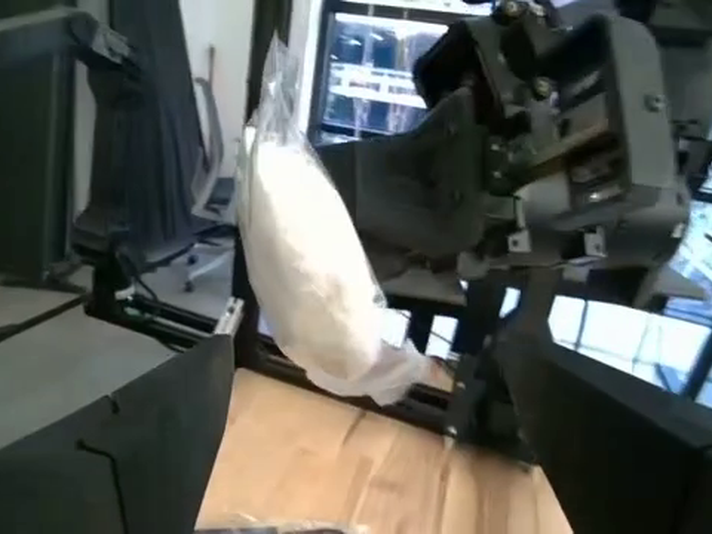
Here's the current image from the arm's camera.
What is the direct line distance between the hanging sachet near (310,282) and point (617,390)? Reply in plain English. roughly 2.8 inches
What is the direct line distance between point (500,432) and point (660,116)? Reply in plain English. roughly 21.4 inches
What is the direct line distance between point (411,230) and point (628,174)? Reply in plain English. roughly 2.8 inches
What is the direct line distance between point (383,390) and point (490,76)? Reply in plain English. roughly 5.4 inches
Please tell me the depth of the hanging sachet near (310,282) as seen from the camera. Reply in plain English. About 4.7 inches.
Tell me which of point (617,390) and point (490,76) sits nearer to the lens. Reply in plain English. I'd say point (617,390).
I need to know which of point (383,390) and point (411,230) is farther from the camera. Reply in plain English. Point (411,230) sits farther back.
